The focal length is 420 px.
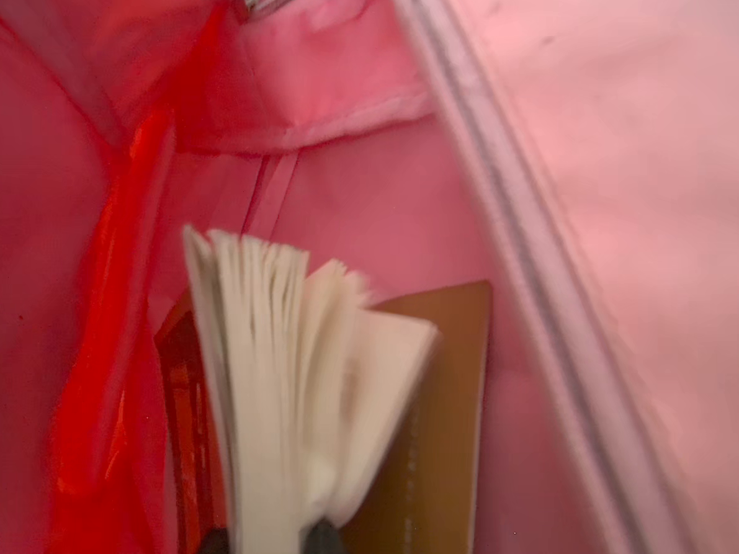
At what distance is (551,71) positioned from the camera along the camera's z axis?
3.59 inches

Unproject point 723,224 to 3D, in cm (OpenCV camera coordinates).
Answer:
(4.9, -0.7, 7.6)

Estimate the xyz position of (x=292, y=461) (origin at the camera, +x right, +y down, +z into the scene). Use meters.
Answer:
(-0.016, 0.036, 0.082)

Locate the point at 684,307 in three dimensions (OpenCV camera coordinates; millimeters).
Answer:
(44, 5, 74)

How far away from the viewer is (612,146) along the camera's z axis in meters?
0.083

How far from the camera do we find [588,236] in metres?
0.077

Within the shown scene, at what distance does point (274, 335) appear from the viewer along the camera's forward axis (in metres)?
0.087

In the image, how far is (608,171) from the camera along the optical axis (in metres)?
0.082

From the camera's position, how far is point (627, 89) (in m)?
0.085

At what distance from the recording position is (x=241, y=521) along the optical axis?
0.235ft

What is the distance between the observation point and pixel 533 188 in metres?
0.075

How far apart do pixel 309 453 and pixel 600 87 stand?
0.284ft

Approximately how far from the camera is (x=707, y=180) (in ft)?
0.252
